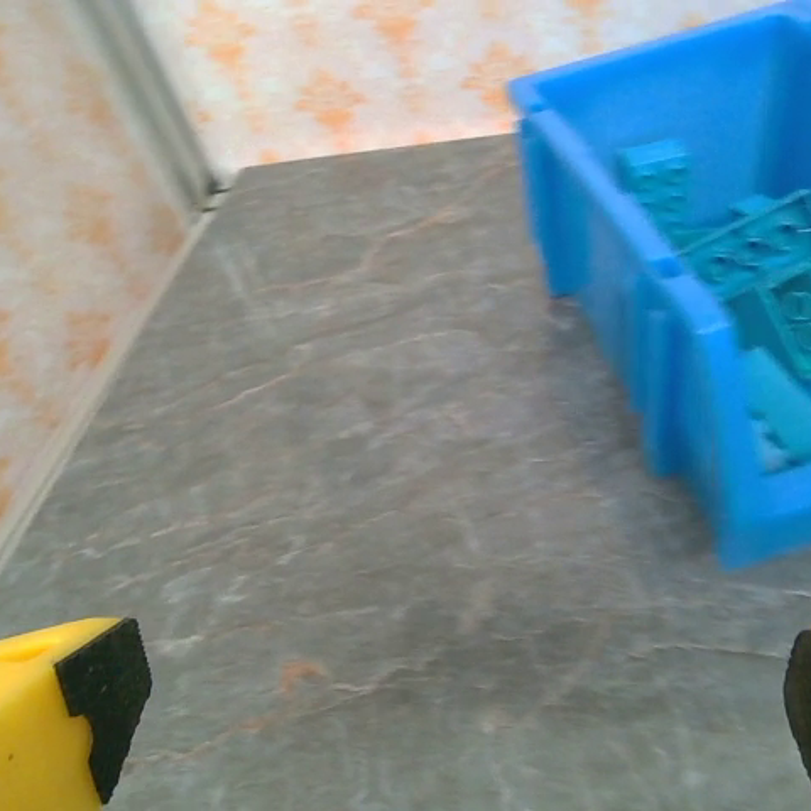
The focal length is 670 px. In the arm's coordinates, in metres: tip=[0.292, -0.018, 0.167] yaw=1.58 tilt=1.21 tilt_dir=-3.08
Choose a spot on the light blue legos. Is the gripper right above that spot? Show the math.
Light blue legos: at (789, 304)
Spot straight below the gripper: below the picture
Offset right in the picture: about 0.135 m
Offset up in the picture: about 0.210 m
Picture right, in the arm's axes = (cos(yaw), sin(yaw)) = (cos(1.58), sin(1.58)) = (-0.009, 1.000)
Picture up, in the arm's axes = (-sin(yaw), cos(yaw)) = (-1.000, -0.009)
Move = offset right * picture right + offset up * picture up = 0.135 * (-0.009, 1.000) + 0.210 * (-1.000, -0.009) = (-0.211, 0.133) m
Target = tip + move = (0.292, -0.018) + (-0.211, 0.133) = (0.081, 0.115) m
Length of the move = sqrt((-0.211)^2 + 0.133^2) = 0.249 m
Lined up (within 0.02 m)? 0.249 >= 0.02, so no
